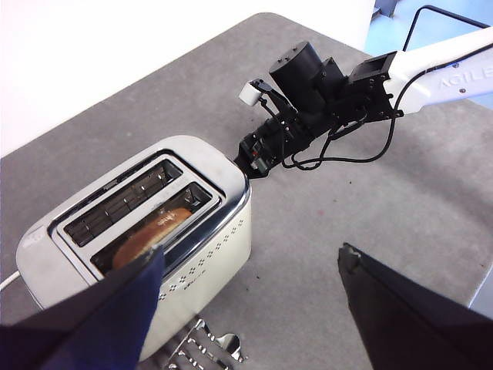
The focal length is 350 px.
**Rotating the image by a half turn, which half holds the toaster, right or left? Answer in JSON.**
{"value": "right"}

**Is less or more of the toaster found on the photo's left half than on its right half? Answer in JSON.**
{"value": "more"}

